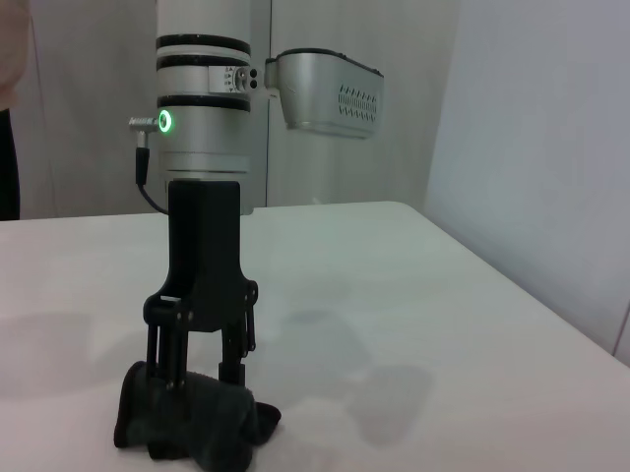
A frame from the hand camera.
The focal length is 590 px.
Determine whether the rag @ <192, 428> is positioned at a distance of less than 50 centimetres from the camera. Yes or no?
yes

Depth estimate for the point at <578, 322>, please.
roughly 64.9 centimetres

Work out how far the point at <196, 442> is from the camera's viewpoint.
roughly 38.4 centimetres

